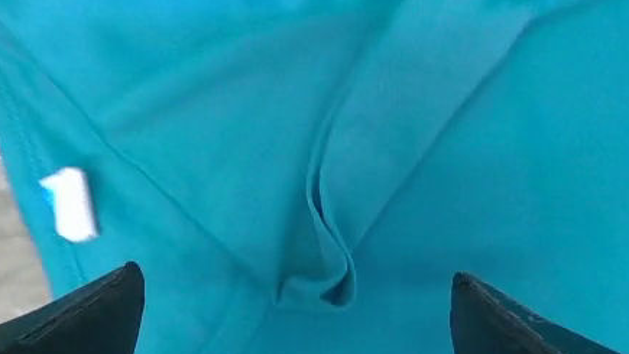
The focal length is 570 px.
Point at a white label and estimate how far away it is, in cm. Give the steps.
Pixel: (70, 207)
Edges: (62, 167), (75, 241)
Span in the image = sqrt((75 - 62)^2 + (241 - 167)^2) = 75 px
Actual span: about 2.8 cm
Depth = focal length * actual span / span in the image = 570 * 2.8 / 75 = 21.3 cm
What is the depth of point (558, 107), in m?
0.233
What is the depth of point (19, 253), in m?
0.215
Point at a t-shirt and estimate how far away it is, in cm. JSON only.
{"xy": [580, 155], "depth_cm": 23.6}
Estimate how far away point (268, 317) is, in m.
0.227
